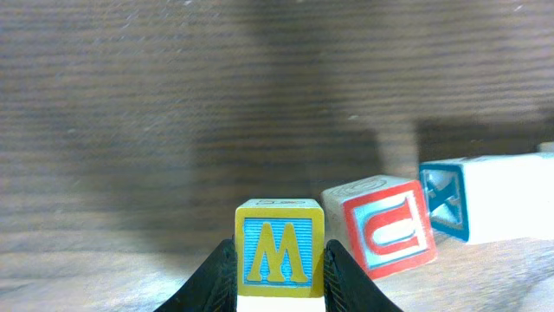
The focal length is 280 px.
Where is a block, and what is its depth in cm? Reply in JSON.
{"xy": [280, 224], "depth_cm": 8.6}
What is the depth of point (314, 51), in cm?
12.7
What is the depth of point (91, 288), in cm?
11.9
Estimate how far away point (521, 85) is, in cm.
13.6
